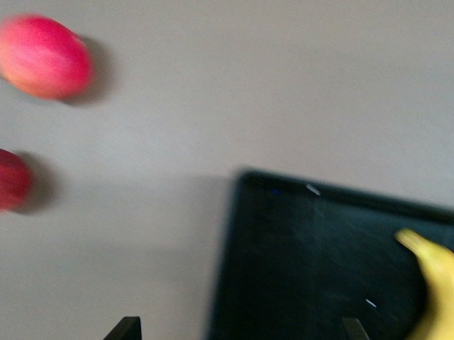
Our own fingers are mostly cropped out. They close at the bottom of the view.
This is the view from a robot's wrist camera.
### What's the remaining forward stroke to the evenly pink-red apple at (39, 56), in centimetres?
15.4 centimetres

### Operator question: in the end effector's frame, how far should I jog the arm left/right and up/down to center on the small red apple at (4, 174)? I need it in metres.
0.248 metres left / 0.082 metres up

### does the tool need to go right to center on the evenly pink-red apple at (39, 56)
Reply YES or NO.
NO

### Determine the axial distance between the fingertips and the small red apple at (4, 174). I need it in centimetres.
17.8 centimetres

